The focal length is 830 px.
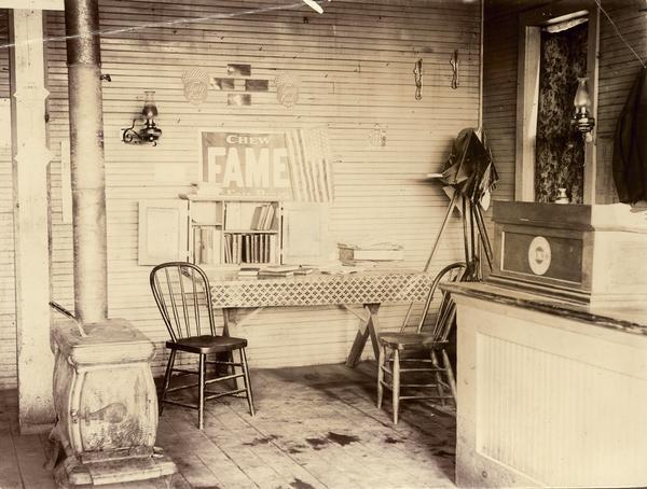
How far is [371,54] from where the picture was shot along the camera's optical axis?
24.7ft

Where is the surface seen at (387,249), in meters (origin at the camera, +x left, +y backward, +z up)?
(-0.56, -7.21, -0.04)

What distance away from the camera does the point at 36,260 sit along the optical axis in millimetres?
5258

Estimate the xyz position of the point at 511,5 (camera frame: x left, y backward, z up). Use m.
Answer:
(-1.69, -7.49, 2.15)

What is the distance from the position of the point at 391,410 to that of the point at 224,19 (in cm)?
357

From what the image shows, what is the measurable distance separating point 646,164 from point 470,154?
1782 mm

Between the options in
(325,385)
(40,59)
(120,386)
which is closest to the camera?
(120,386)

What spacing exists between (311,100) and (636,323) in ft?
15.6

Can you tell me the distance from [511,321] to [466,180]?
12.5 ft

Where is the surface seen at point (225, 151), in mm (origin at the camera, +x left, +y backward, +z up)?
(834, -7113, 797)

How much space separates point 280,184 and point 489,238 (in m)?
2.00

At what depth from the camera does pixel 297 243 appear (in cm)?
723

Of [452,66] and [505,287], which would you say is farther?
[452,66]

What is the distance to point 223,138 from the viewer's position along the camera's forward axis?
7.11 metres

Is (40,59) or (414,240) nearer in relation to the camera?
(40,59)

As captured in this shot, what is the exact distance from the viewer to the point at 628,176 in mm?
6117

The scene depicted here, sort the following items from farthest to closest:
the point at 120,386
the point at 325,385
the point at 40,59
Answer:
the point at 325,385 > the point at 40,59 > the point at 120,386

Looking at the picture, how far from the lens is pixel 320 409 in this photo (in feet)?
19.4

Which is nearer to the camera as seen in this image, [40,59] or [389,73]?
[40,59]

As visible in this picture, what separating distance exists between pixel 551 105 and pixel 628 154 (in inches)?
49.0

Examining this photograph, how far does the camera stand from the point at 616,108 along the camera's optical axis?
6.32 m

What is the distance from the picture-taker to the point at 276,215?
7164 millimetres

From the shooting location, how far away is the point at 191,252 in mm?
6969
